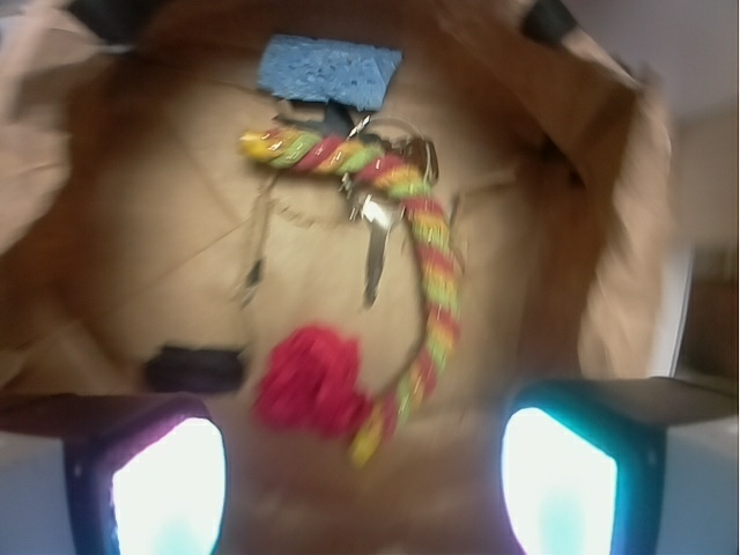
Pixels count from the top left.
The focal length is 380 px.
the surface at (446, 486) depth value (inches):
9
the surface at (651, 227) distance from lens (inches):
5
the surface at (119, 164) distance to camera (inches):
8
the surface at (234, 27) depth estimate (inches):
8
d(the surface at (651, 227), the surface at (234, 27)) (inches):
9
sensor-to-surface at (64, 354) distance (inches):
8
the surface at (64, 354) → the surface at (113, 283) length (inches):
2
